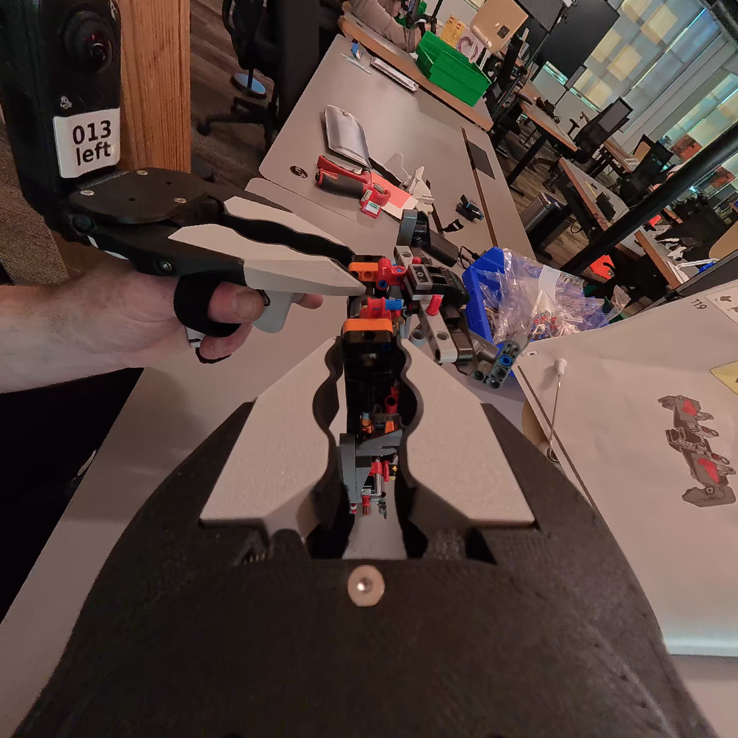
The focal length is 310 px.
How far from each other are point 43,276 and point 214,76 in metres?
2.039

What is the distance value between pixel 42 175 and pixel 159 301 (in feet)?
0.248

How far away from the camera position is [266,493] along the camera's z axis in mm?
68

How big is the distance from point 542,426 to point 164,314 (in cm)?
28.1

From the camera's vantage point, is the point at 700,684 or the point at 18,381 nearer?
the point at 700,684

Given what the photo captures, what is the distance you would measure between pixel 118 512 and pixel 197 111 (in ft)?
8.039

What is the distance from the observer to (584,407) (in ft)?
0.818

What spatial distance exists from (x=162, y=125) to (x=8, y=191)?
119.3cm

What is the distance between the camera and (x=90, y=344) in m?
0.201

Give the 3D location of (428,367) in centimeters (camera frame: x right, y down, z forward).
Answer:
(2.1, 0.0, 11.0)

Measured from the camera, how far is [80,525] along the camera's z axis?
9.32 inches

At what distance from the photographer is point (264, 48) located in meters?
1.400

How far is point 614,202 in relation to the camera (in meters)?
2.515

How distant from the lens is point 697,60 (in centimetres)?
487.8

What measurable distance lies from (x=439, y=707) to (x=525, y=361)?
1.011 feet

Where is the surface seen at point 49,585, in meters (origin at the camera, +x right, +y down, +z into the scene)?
(-0.220, 0.150, 0.216)

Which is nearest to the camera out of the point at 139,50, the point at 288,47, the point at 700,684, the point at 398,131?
the point at 700,684

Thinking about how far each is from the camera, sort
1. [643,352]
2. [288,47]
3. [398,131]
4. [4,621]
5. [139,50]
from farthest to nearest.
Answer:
[398,131], [288,47], [139,50], [643,352], [4,621]

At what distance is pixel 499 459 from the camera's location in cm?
7.6

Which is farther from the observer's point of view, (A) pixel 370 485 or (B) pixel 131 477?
(B) pixel 131 477

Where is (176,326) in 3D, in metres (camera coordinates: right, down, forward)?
(-0.126, -0.028, 0.205)

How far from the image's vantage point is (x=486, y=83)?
53.45 inches

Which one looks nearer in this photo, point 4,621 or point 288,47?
point 4,621
